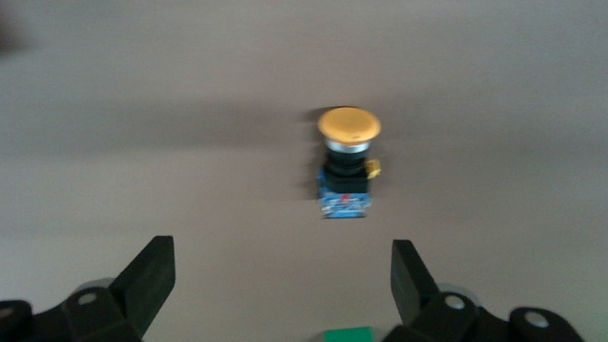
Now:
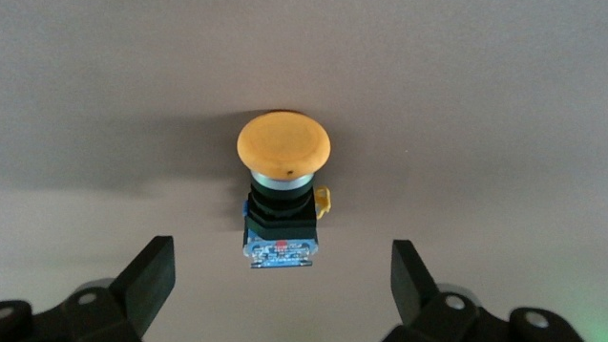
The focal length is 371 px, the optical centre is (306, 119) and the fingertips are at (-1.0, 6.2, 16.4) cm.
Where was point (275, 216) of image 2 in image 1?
[341, 174]
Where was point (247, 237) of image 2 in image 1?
[322, 191]
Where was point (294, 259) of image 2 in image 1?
[353, 211]
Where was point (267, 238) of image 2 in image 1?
[335, 191]
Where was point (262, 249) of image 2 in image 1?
[331, 201]
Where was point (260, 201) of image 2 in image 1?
[332, 162]
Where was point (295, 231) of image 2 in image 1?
[354, 186]
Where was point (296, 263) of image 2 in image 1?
[354, 214]
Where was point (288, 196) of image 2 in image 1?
[351, 157]
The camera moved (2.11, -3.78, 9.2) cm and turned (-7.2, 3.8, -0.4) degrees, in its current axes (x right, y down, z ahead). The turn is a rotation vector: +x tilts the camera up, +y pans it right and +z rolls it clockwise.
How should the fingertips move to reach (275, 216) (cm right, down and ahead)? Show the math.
Same point in image 1: (341, 174)
Lens distortion: small
With the camera's turn undone = (341, 174) rotated by (7.2, -3.8, 0.4) degrees = (316, 127)
Shift in y = 127 - 216 = -89 px
Pixels from centre = 127 - 119 = 8 px
Depth = (focal length × move down - pixels from centre × move ahead) / shift = (371 × (-3.78) - 8 × 9.2) / (-89) = (-1402.38 - 73.6) / (-89) = -1475.98 / (-89) = 16.6 cm
Right of the camera = (x - centre x) × depth / focal length = (275 - 306) × 16.6 / 371 = -1.4 cm
Down from the camera = (y - centre y) × depth / focal length = (216 - 119) × 16.6 / 371 = 4.3 cm
From the fingertips = (right, down, depth) - fingertips = (-1.4, 4.3, 16.6) - (-1.0, 6.2, 16.4) = (-0.4, -1.9, 0.2) cm
Between the fingers? no
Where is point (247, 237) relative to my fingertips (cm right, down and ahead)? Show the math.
Same point in image 1: (322, 191)
Lens distortion: small
With the camera's turn undone = (322, 191) rotated by (7.2, -3.8, 0.4) degrees = (297, 144)
Shift in y = 144 - 237 = -93 px
Pixels from centre = 144 - 119 = 25 px
Depth = (focal length × move down - pixels from centre × move ahead) / shift = (371 × (-3.78) - 25 × 9.2) / (-93) = (-1402.38 - 230) / (-93) = -1632.38 / (-93) = 17.6 cm
Right of the camera = (x - centre x) × depth / focal length = (247 - 306) × 17.6 / 371 = -2.8 cm
Down from the camera = (y - centre y) × depth / focal length = (237 - 119) × 17.6 / 371 = 5.6 cm
From the fingertips = (right, down, depth) - fingertips = (-2.8, 5.6, 17.6) - (-1.0, 6.2, 16.4) = (-1.8, -0.6, 1.2) cm
Between the fingers? maybe
